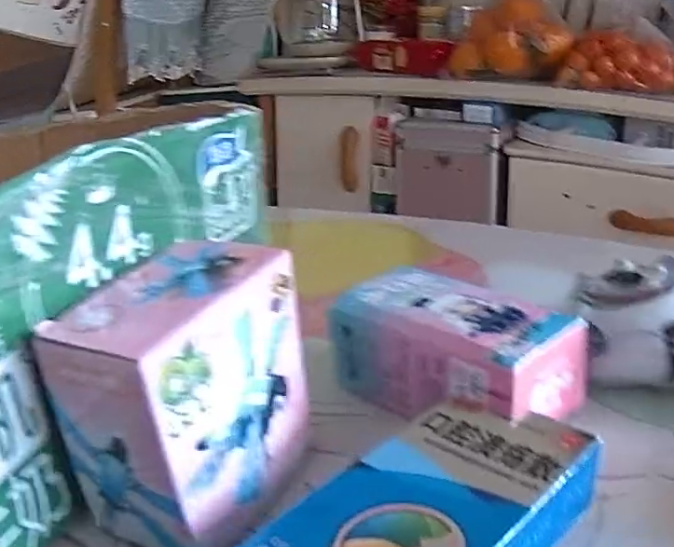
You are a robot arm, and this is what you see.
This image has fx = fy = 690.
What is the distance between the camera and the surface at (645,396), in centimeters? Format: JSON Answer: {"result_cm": 24.0}
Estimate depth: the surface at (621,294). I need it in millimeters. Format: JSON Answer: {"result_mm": 232}
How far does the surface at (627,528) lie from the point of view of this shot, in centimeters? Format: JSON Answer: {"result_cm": 17.6}
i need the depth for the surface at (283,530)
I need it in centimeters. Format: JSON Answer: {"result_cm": 15.7}
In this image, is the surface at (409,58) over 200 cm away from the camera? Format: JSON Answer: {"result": false}
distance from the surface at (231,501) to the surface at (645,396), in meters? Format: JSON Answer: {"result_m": 0.158}
